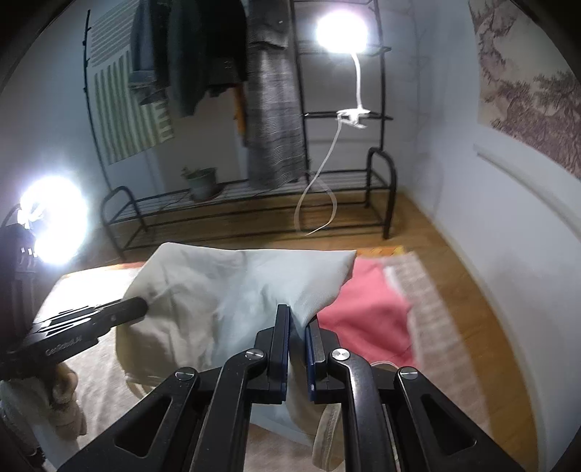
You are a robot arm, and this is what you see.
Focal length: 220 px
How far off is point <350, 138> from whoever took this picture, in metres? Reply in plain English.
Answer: Point <350, 138> sits 1.193 metres from the camera.
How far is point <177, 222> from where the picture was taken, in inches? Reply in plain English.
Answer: Measured from the camera, point <177, 222> is 49.6 inches away.
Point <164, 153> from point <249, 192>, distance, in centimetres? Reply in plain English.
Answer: The direct distance between point <164, 153> and point <249, 192> works out to 78.0 centimetres.
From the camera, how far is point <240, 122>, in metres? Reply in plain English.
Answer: In this image, the depth of point <240, 122> is roughly 0.726 metres.
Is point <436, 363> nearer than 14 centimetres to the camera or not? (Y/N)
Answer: N
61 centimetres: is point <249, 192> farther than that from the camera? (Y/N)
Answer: Y
